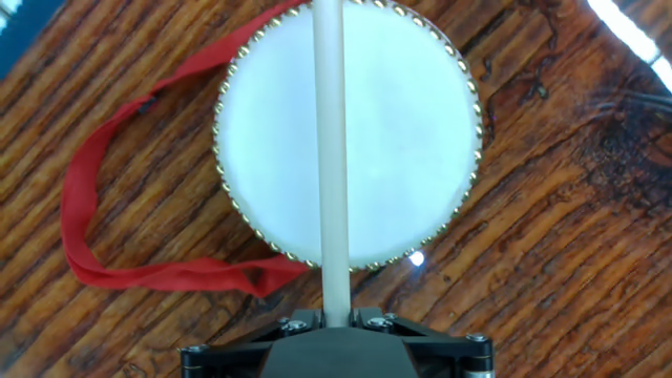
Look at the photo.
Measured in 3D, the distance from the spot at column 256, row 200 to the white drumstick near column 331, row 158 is 12.8 centimetres.
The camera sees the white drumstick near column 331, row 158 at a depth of 17.0 centimetres.
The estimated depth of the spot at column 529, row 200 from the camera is 40.2 centimetres.
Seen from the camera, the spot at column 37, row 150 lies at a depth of 39.7 centimetres.
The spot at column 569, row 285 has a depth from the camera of 41.5 centimetres.
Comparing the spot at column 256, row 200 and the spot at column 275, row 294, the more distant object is the spot at column 275, row 294.
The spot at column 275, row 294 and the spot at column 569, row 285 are 25.7 centimetres apart.
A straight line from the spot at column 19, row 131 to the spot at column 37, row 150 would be 2.1 centimetres long.
